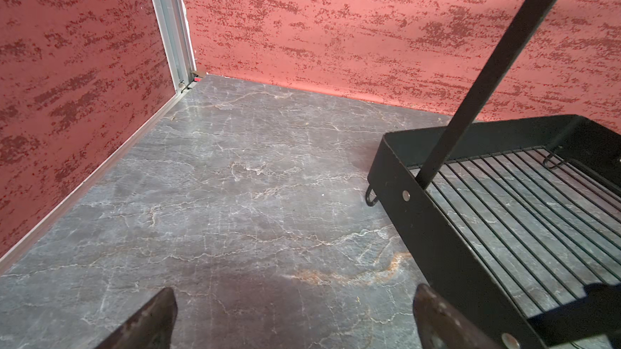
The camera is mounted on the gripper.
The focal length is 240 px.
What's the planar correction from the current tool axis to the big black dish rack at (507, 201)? right 0.246 m, down 0.071 m
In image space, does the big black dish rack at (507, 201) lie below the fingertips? no
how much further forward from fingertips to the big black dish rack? 0.159 m
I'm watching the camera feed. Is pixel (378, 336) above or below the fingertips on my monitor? below
